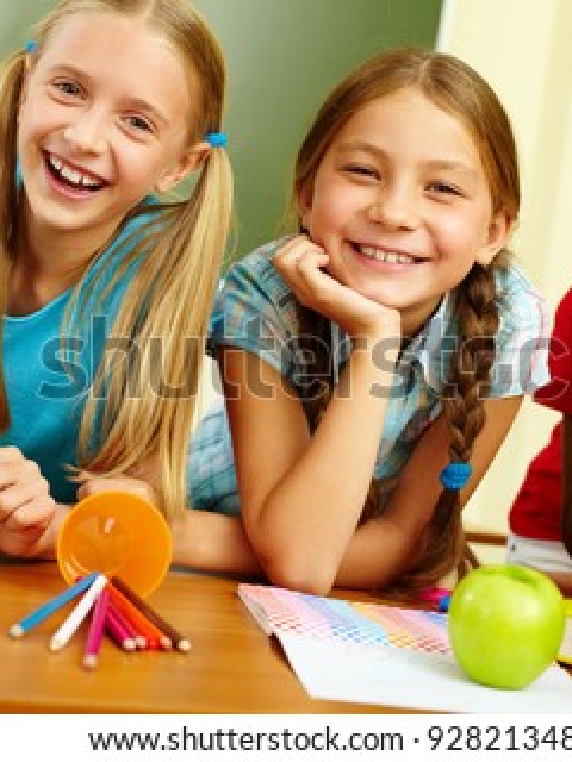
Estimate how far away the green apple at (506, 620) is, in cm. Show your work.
Edges: (506, 565), (506, 690)
Real size: about 7.4 cm
Size in the image = 690 - 565 = 125 px
Focal length: about 1210 px
Distance = focal length * real size / size in the image = 1210 * 7.4 / 125 = 71.6 cm
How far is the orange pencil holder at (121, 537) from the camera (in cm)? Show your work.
Edges: (55, 544), (173, 544)
Real size: about 7.9 cm
Size in the image = 173 - 55 = 118 px
Distance = focal length * real size / size in the image = 1210 * 7.9 / 118 = 81.0 cm
